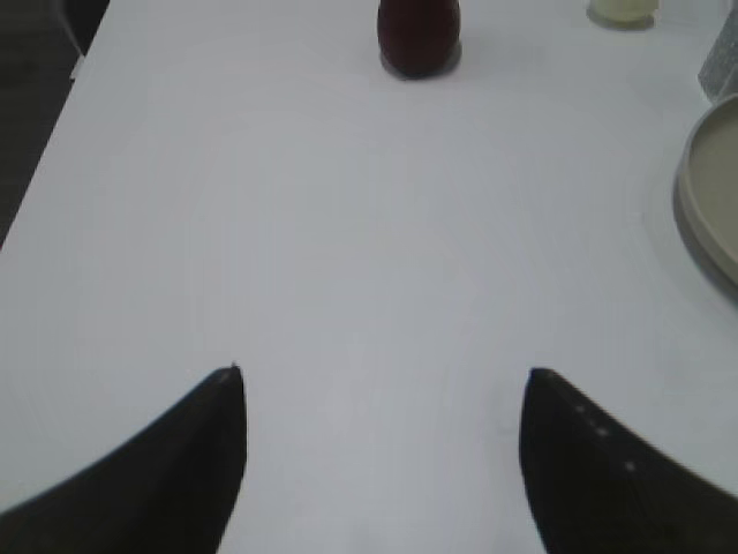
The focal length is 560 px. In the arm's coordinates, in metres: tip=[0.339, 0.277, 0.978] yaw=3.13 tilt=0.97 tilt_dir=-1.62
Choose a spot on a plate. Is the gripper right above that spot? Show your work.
Plate: at (705, 191)
Spot straight below the gripper: below the image
Gap right in the image ≈ 0.239 m
Gap up in the image ≈ 0.231 m
Image right, in the arm's axes = (cos(yaw), sin(yaw)) = (cos(3.13), sin(3.13)) = (-1.000, 0.012)
Image up, in the arm's axes = (-sin(yaw), cos(yaw)) = (-0.012, -1.000)
Move = gap right × image right + gap up × image up = 0.239 × (-1.000, 0.012) + 0.231 × (-0.012, -1.000) = (-0.242, -0.228) m
Target = tip + move = (0.339, 0.277) + (-0.242, -0.228) = (0.097, 0.049) m
Length of the move = √((-0.242)² + (-0.228)²) = 0.332 m
Lined up (within 0.02 m)? 0.332 ≥ 0.02, so no
